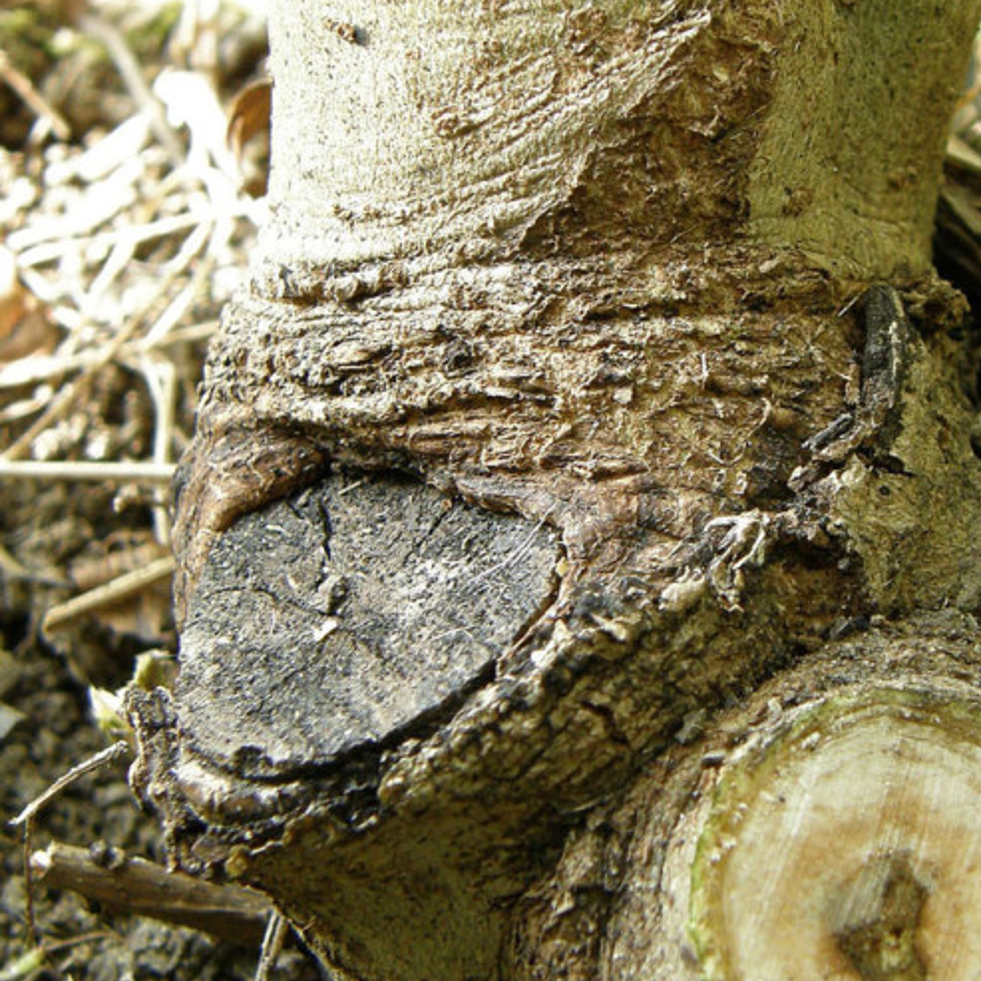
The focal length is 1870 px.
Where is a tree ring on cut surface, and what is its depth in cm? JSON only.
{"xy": [876, 906], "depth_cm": 12.4}
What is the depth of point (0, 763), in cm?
18.5
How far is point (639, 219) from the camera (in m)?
0.140
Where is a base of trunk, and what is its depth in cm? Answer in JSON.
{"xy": [649, 743], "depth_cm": 12.9}
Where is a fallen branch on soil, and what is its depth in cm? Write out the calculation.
Position in the image: (154, 892)
Opposite edges: (30, 860), (265, 922)
Span in the image = √((265 − 30)² + (922 − 860)²) = 243 px
True span ≈ 2.1 cm
Distance from the camera = focal length × true span ÷ span in the image = 1870 × 2.1 ÷ 243 = 16.2 cm
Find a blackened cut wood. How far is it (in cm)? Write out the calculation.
Position in the image: (351, 621)
Opposite edges: (176, 707), (546, 528)
Span in the image = √((546 − 176)² + (707 − 528)²) = 411 px
True span ≈ 2.9 cm
Distance from the camera = focal length × true span ÷ span in the image = 1870 × 2.9 ÷ 411 = 13.2 cm
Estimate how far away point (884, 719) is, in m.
0.127
